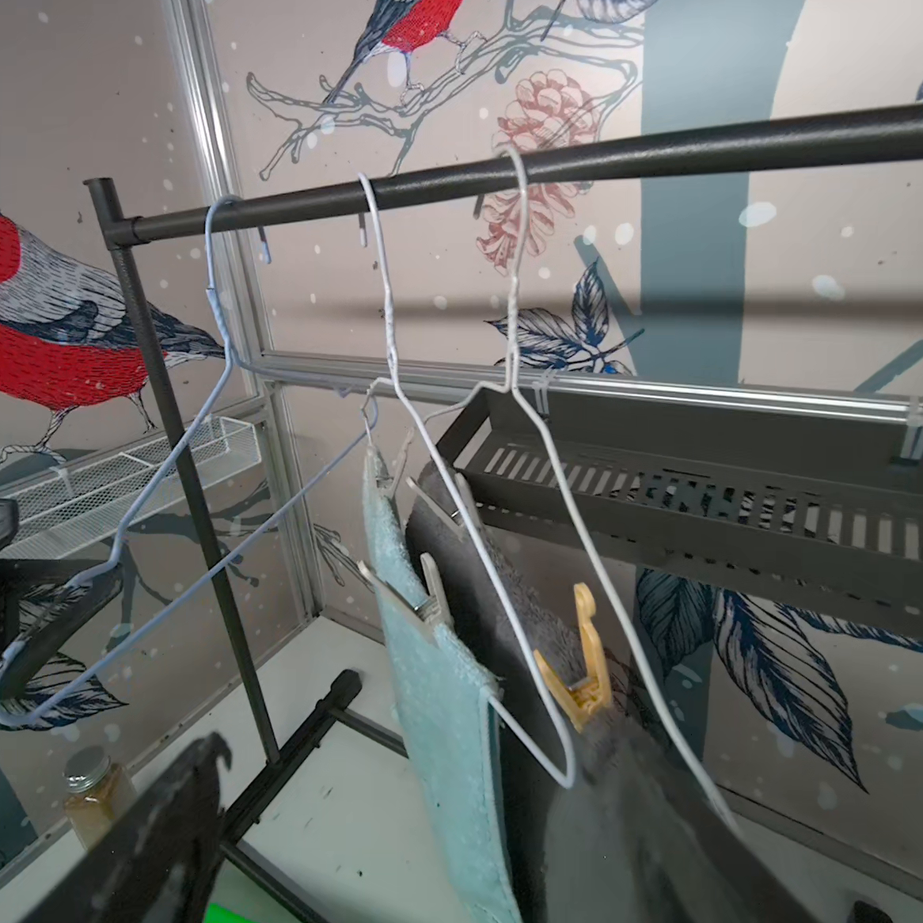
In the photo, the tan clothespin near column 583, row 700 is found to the right of the gripper.
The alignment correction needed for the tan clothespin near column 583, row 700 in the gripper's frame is 3 in to the right and 4 in down.
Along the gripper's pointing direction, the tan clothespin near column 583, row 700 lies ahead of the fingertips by 4 in.
